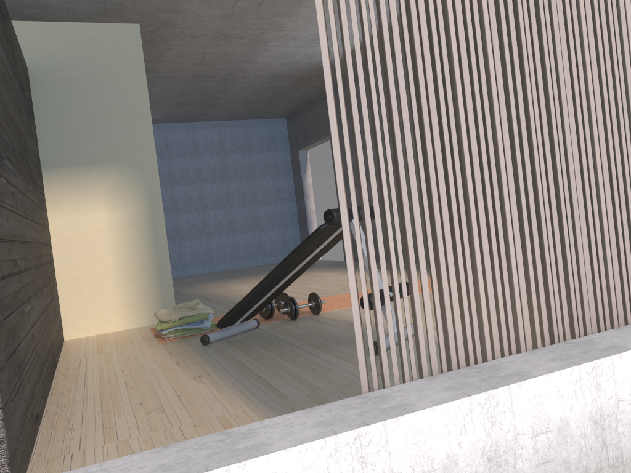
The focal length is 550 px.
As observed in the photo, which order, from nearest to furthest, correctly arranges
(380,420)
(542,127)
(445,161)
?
(380,420) → (445,161) → (542,127)

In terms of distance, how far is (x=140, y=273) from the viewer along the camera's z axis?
453 centimetres

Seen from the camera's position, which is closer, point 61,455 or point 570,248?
point 570,248

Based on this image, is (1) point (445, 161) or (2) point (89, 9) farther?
(2) point (89, 9)

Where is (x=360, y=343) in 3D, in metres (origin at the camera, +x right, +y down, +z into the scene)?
(0.11, 0.26, 1.35)

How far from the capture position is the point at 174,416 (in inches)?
84.2

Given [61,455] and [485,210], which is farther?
[61,455]

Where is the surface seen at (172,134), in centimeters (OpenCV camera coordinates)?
(-256, -183, 982)

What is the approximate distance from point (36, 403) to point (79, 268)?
7.58ft

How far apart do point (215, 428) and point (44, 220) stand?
8.48ft

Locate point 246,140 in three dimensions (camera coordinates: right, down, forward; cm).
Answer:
(-131, -181, 1033)

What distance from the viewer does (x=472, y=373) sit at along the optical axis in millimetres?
1384

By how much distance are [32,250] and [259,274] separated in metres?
5.47

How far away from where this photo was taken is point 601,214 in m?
1.68

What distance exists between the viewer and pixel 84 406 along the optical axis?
7.95 feet

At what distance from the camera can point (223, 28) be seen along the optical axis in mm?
5566

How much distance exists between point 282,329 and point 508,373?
2450 millimetres

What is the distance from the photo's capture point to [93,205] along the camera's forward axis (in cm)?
441

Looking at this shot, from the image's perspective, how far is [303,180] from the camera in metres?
10.3

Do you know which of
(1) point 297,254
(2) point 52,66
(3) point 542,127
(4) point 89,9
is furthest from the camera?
(4) point 89,9

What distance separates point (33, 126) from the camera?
160 inches

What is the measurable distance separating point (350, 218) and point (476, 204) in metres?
1.40

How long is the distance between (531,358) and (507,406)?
237 mm
